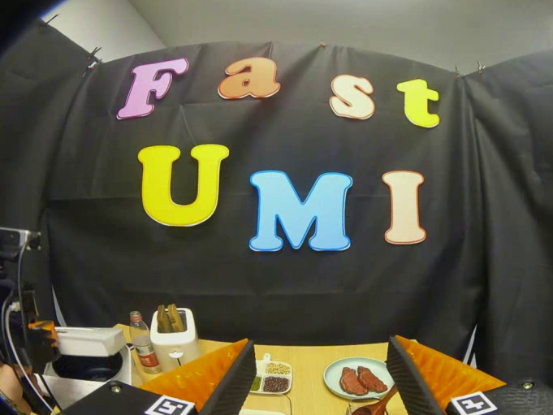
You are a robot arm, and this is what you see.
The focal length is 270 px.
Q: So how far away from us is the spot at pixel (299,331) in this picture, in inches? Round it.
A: Depth: 32 inches.
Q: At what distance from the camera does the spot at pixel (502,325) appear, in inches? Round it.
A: Its depth is about 21 inches.
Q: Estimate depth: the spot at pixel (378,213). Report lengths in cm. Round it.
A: Roughly 87 centimeters from the viewpoint.
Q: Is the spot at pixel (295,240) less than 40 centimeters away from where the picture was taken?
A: no
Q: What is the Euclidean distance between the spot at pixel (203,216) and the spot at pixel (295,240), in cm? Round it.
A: Estimated: 32 centimeters.
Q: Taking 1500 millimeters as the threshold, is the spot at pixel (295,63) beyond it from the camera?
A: no
